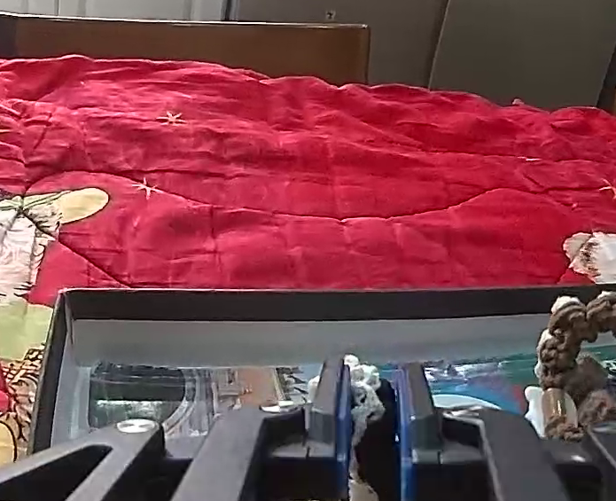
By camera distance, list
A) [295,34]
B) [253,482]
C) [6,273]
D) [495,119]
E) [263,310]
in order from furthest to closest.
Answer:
[295,34] → [495,119] → [6,273] → [263,310] → [253,482]

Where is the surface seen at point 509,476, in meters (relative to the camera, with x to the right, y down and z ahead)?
(0.025, 0.029, 0.078)

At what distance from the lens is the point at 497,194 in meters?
0.449

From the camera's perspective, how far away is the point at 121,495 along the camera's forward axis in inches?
3.09

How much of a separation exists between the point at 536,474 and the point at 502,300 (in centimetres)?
22.2

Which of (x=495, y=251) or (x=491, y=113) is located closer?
(x=495, y=251)

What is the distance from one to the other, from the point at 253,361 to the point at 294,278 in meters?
0.078

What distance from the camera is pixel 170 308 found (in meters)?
0.258

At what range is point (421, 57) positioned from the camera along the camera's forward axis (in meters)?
1.402

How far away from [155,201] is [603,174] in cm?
36.0

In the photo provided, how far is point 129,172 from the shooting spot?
407 millimetres

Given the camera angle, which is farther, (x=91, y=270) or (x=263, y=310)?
(x=91, y=270)

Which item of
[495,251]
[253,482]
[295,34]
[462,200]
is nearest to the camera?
[253,482]

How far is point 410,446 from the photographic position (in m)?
0.098

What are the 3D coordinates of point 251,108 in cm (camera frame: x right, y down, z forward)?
(-4.4, -10.7, 49.5)

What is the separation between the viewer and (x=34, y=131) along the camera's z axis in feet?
1.367

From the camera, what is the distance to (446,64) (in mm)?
1415

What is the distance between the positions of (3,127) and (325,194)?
0.227m

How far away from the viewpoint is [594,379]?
0.234 m

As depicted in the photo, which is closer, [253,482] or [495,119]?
[253,482]

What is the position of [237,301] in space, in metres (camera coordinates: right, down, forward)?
(-0.028, 0.021, 0.264)

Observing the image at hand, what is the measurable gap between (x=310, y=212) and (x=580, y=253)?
0.178 metres

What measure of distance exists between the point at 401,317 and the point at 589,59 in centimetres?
142.0
